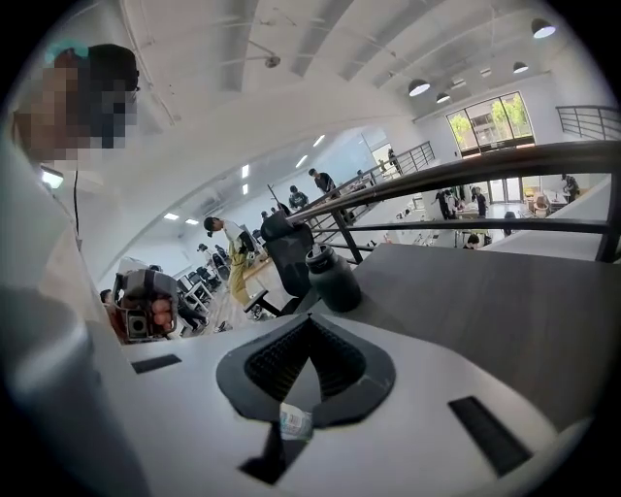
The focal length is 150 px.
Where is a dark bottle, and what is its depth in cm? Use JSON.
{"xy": [334, 278], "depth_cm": 40.9}
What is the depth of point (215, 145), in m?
1.840
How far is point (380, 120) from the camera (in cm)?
327.5
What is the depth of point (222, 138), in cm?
186.1
